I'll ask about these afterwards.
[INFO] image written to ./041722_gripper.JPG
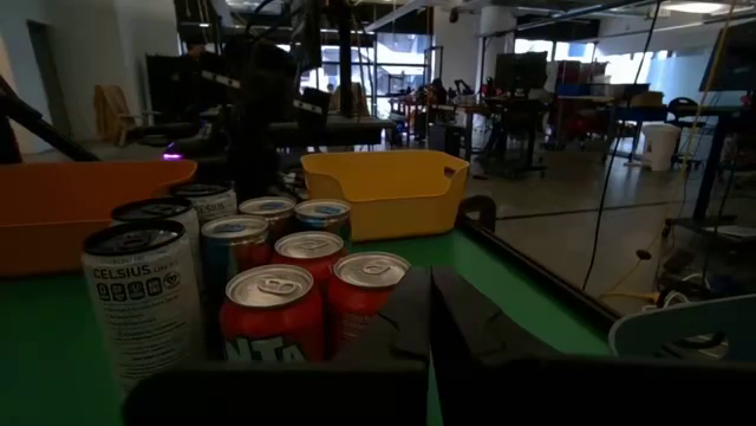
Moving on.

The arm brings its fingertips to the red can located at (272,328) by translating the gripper 0.073 meters left, 0.084 meters down and 0.090 meters forward.
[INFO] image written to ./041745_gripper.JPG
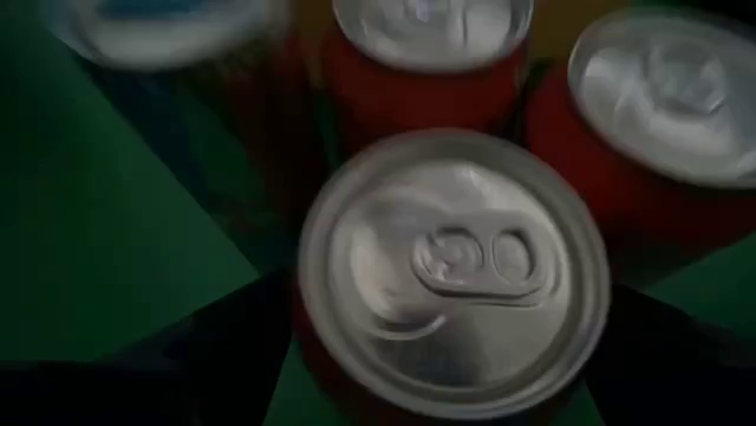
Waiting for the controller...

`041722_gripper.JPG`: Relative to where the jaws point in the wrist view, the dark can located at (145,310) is 0.076 meters down.
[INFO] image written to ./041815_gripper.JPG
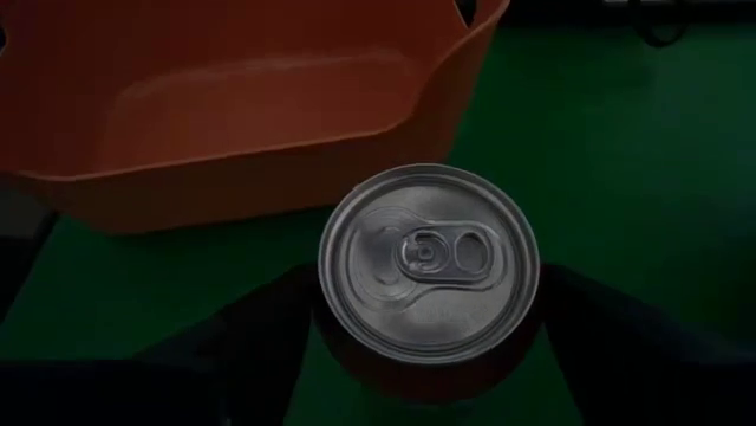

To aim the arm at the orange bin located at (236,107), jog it 0.118 meters left and 0.030 meters up.
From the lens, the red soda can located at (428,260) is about 0.098 meters away.
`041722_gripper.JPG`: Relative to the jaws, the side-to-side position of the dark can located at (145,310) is 0.148 meters left.
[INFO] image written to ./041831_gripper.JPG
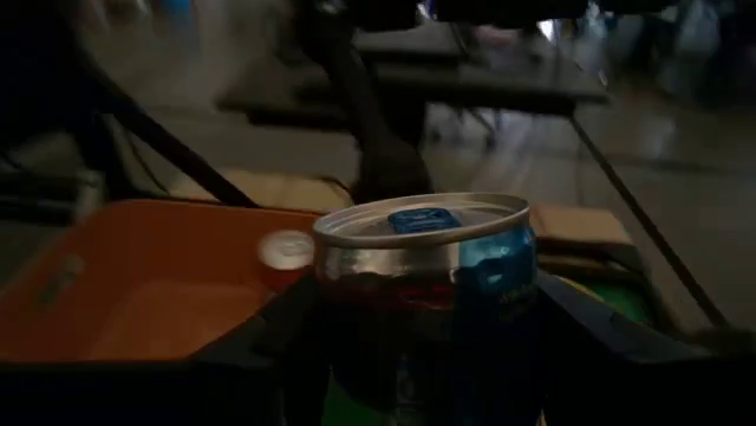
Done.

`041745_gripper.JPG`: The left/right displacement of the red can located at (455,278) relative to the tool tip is 0.003 meters right.
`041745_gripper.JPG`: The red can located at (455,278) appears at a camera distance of 0.070 meters.
